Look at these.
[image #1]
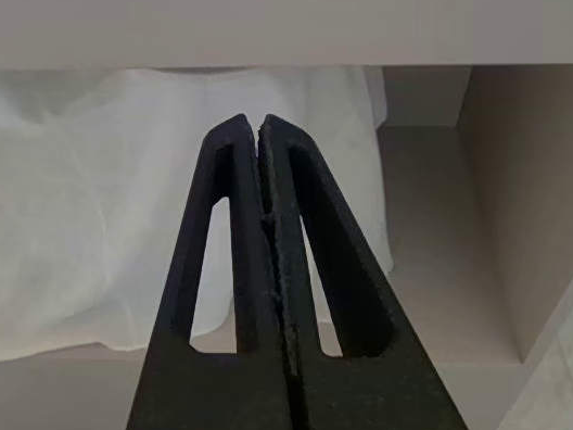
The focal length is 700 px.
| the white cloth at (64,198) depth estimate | 63.8 cm |
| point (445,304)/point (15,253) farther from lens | point (445,304) |
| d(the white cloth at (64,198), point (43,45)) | 25.8 cm |
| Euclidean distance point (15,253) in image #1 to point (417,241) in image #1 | 44.4 cm |
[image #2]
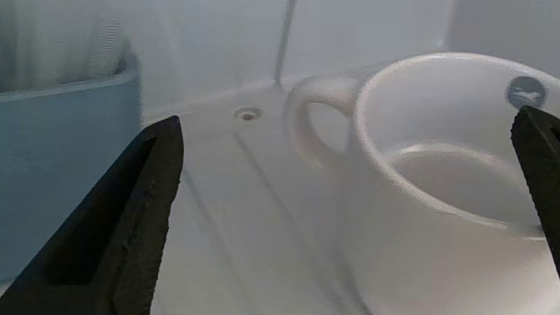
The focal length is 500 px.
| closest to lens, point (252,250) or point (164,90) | point (252,250) |
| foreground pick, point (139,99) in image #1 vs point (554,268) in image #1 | point (139,99) in image #1 |
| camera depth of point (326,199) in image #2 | 19.0 cm |
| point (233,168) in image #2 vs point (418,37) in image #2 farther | point (418,37) in image #2 |
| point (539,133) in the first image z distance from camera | 68.4 cm |
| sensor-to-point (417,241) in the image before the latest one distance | 82.9 cm |
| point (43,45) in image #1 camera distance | 40.3 cm |
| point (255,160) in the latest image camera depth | 20.6 cm |
